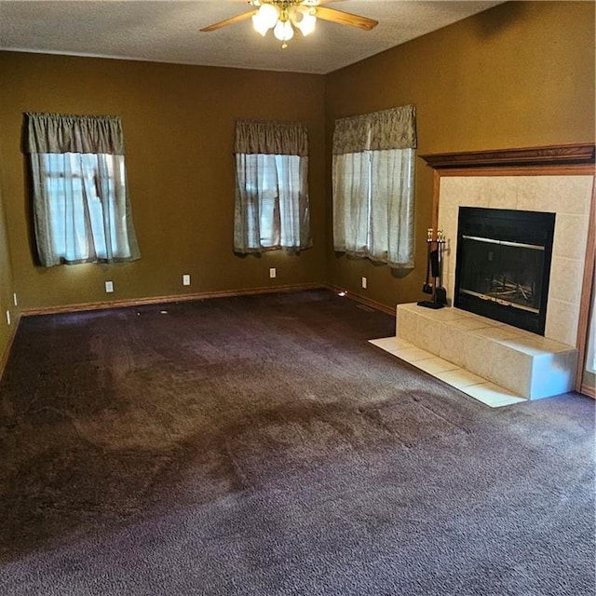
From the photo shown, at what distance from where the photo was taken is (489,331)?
12.7ft

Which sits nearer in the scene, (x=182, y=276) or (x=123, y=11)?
(x=123, y=11)

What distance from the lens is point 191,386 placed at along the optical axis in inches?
147

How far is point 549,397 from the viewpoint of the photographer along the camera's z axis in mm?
3469

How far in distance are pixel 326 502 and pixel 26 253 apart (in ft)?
15.1

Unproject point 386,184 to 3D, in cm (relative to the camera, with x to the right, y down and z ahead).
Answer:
(91, -117, 546)

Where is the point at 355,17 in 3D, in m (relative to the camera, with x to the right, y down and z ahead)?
(0.35, -1.72, 3.23)

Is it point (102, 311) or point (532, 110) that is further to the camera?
point (102, 311)

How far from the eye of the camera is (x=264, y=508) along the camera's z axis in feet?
7.70

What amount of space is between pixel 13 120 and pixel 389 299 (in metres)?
4.26

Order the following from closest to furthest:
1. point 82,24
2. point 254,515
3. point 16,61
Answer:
point 254,515
point 82,24
point 16,61

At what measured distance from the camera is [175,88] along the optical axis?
232 inches

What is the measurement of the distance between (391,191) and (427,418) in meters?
2.85

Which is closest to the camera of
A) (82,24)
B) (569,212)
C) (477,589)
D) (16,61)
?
(477,589)

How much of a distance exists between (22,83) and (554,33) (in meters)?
4.82

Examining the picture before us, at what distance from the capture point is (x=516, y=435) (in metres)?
2.98

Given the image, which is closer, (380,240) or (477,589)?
(477,589)

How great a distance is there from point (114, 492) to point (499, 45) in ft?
13.2

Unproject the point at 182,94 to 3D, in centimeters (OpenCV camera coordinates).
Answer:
(-130, -229, 594)

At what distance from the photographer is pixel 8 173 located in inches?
211

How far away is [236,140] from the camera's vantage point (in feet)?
20.4

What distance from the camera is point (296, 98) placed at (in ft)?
21.3

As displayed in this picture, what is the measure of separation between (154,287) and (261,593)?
188 inches
